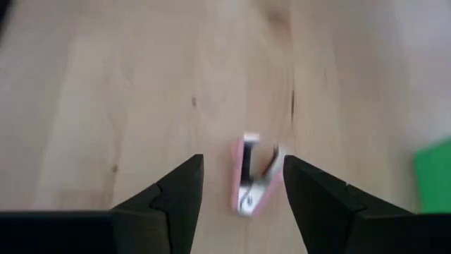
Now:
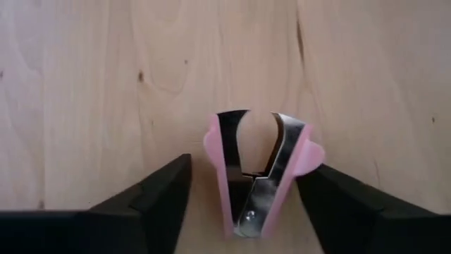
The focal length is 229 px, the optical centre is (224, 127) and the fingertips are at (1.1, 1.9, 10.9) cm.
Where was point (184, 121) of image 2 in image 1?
[217, 136]
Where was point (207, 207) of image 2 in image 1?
[223, 189]
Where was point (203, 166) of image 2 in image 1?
[225, 163]
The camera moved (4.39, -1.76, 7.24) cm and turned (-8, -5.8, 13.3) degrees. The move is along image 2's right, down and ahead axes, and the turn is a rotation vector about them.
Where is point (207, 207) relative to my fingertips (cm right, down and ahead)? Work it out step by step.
In image 1: (223, 189)
Lens distortion: small
Without the rotation = (223, 189) rotated by (8, 5.8, -13.3) degrees = (256, 152)
Shift in y = 152 - 207 = -55 px
Pixels from centre = 152 - 127 = 25 px
Depth = (focal length * move down - pixels from centre * move ahead) / shift = (229 * (-1.76) - 25 * 7.24) / (-55) = (-403.04 - 181) / (-55) = -584.04 / (-55) = 10.6 cm
Right of the camera = (x - centre x) * depth / focal length = (207 - 224) * 10.6 / 229 = -0.8 cm
Down from the camera = (y - centre y) * depth / focal length = (207 - 127) * 10.6 / 229 = 3.7 cm
Offset = (right, down, depth) - fingertips = (-0.8, 3.7, 10.6) - (1.1, 1.9, 10.9) = (-1.9, 1.8, -0.3) cm
Between the fingers? maybe
